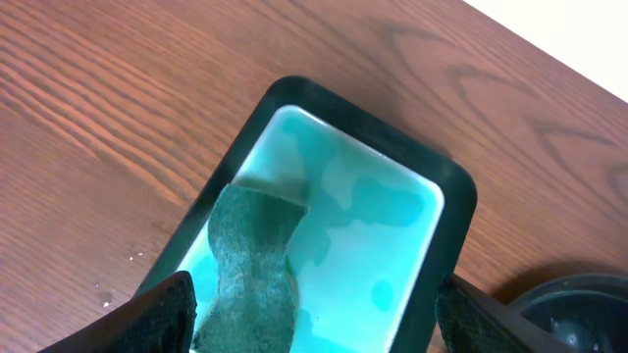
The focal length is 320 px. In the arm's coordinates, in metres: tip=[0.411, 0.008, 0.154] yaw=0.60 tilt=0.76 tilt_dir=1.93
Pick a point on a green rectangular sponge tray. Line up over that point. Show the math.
Green rectangular sponge tray: pixel (387, 195)
Spot straight below the gripper: (272, 276)
Error right in the image ≈ 0.098 m
Error up in the image ≈ 0.067 m
Image right, in the arm's axes = (cos(yaw), sin(yaw)) = (cos(0.60), sin(0.60)) = (0.825, 0.565)
Image up, in the arm's axes = (-sin(yaw), cos(yaw)) = (-0.565, 0.825)
Move = error right × image right + error up × image up = 0.098 × (0.825, 0.565) + 0.067 × (-0.565, 0.825) = (0.043, 0.111) m
Target = tip + move = (0.411, 0.008) + (0.043, 0.111) = (0.454, 0.119) m
Length of the move = √(0.043² + 0.111²) = 0.119 m
Already lined up (within 0.02 m)? 0.119 ≥ 0.02, so no
